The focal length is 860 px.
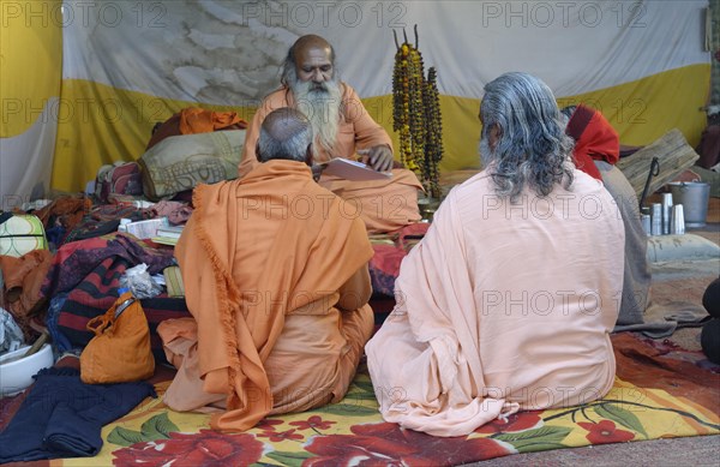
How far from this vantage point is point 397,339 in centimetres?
360

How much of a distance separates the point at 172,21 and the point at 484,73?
3.45 meters

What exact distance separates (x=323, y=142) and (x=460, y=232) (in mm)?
2541

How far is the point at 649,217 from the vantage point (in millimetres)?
6820

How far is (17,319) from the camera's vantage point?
4465 mm

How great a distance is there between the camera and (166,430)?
3.41 m

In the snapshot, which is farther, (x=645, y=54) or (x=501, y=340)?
(x=645, y=54)

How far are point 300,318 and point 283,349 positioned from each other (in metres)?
0.15

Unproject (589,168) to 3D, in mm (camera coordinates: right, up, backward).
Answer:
(1217, 343, -4531)

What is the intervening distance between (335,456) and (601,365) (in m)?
1.21

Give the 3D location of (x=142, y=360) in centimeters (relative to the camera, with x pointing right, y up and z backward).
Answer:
(-101, -59, -397)

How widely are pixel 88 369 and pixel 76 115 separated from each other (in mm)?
5039

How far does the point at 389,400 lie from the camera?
3504 millimetres

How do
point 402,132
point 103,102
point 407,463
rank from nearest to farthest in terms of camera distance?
point 407,463 → point 402,132 → point 103,102

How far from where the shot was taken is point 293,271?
346 cm

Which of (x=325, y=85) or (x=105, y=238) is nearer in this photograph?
(x=105, y=238)

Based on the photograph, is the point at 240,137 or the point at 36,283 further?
the point at 240,137

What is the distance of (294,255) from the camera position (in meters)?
3.46

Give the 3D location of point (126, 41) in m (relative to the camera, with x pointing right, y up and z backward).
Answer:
(-2.29, 1.88, -8.40)

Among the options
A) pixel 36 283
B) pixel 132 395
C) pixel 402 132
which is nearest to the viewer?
pixel 132 395

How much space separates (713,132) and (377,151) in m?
5.73

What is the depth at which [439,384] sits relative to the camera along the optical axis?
3373 millimetres

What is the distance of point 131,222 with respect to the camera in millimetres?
5055
